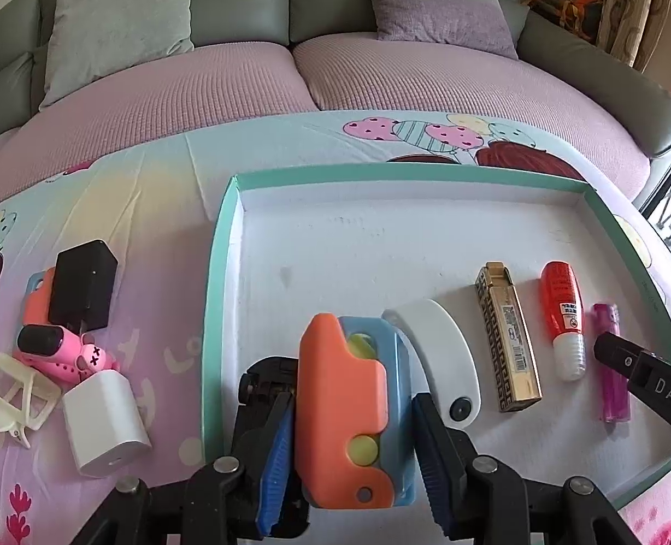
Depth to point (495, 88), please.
45.2 centimeters from the camera.
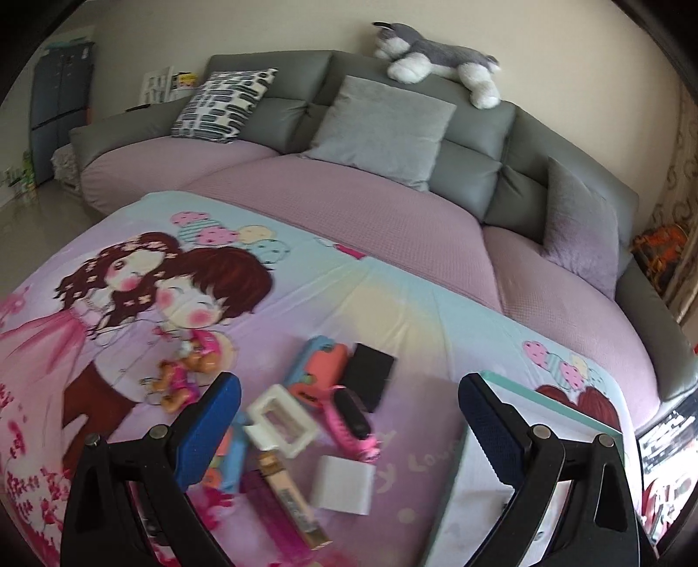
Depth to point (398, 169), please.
70.9 centimeters from the camera.
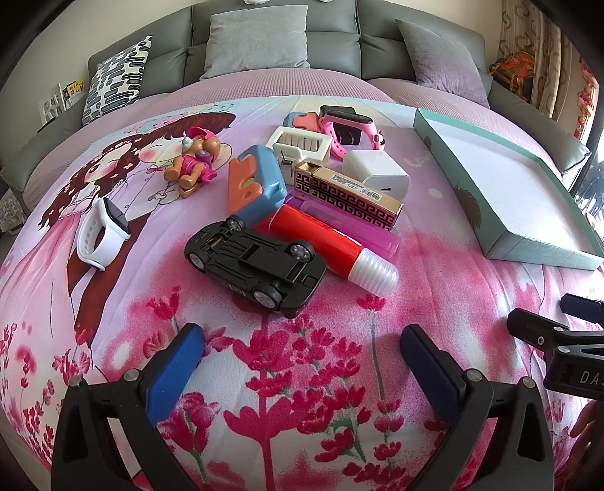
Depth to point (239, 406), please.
8.4 centimeters from the camera.
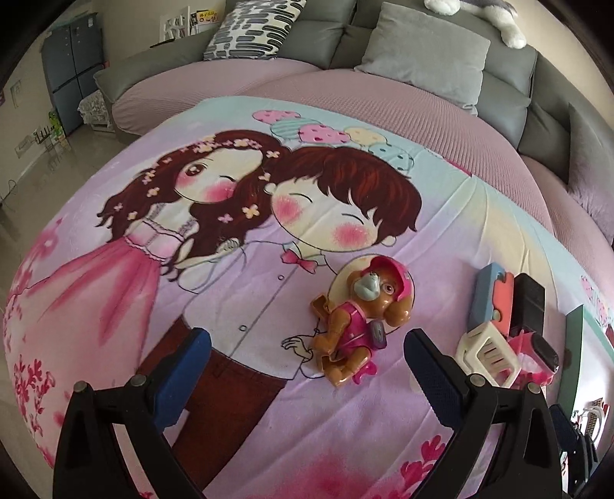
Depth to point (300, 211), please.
18.4 centimeters from the camera.
